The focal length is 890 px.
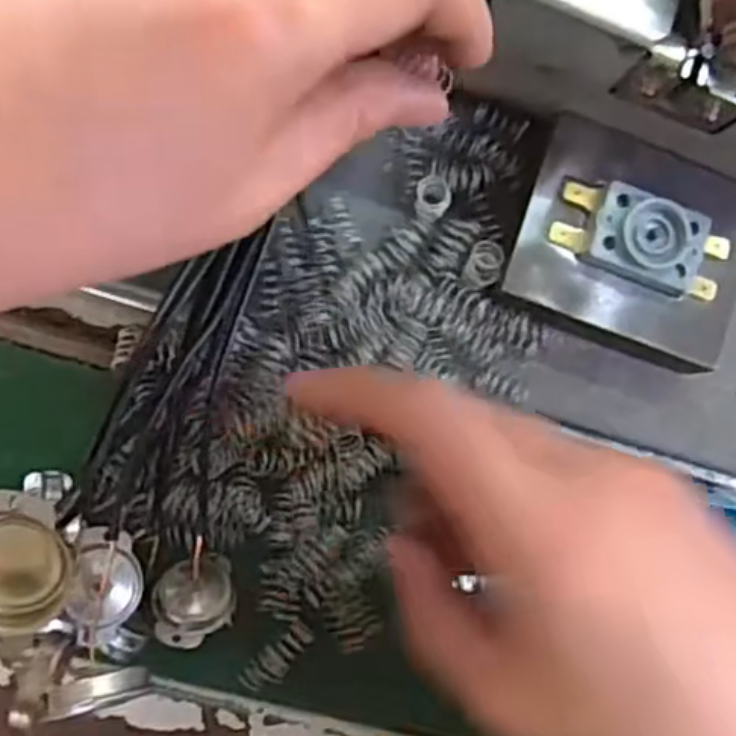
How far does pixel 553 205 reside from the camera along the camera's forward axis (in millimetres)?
292

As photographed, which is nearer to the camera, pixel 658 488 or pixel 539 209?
pixel 658 488

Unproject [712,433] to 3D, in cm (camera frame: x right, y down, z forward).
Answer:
(12.9, 2.5, 32.0)

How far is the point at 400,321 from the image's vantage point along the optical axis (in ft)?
0.974

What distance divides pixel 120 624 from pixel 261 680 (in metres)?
0.060

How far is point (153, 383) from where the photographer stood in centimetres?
28.9

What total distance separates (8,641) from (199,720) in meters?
0.144

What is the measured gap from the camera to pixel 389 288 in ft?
0.977

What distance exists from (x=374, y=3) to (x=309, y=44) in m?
0.016

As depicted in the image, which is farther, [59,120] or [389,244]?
[389,244]

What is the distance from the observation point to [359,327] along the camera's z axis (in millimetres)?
294

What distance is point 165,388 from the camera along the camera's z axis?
0.958 feet

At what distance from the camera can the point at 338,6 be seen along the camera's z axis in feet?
0.539

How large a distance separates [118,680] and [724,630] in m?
0.148

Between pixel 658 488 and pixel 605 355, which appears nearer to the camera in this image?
pixel 658 488

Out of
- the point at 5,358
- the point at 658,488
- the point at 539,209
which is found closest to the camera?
the point at 658,488

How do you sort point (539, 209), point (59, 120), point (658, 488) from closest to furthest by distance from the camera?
point (59, 120) → point (658, 488) → point (539, 209)

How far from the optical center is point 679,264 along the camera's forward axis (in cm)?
28.4

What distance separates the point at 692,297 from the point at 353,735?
20.2 cm

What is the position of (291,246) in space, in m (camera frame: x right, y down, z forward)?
(-0.024, -0.040, 0.298)

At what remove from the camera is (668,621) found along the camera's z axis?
19.4 centimetres

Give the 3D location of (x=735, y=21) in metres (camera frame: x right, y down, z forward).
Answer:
(0.100, -0.094, 0.234)

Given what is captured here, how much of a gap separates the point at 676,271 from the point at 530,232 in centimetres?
5.0
